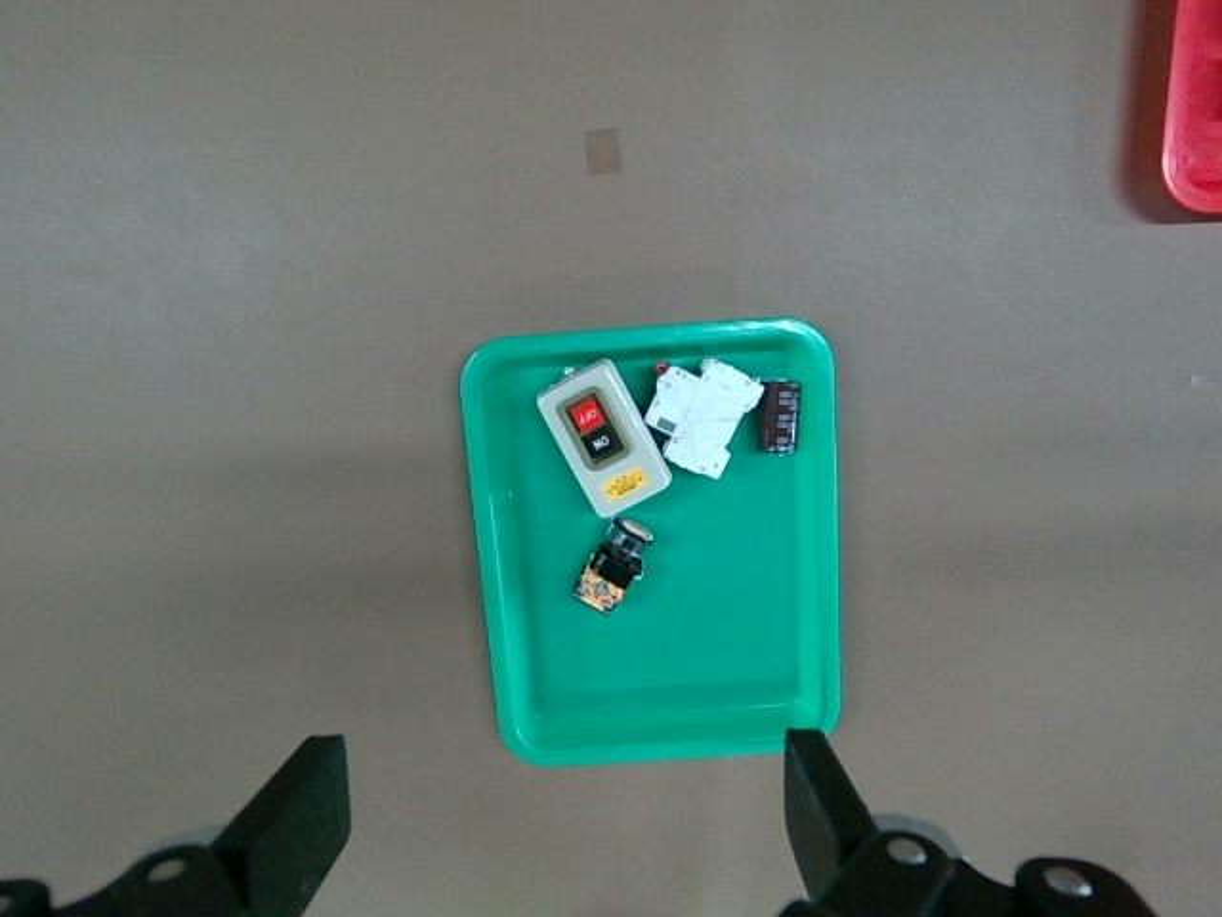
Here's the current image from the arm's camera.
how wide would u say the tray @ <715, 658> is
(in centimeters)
26.5 cm.
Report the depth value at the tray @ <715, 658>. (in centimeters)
59.1 cm.
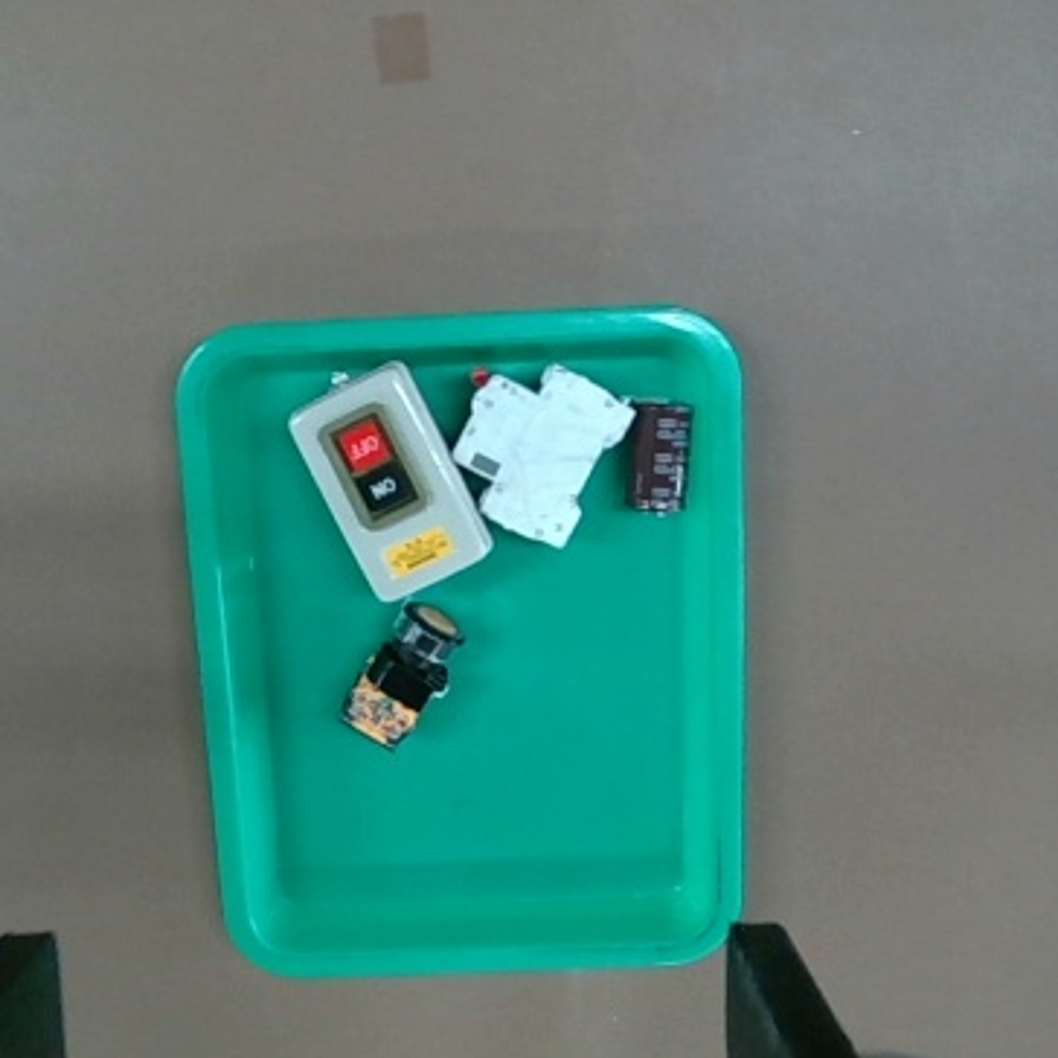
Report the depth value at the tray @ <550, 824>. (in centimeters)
59.3 cm.
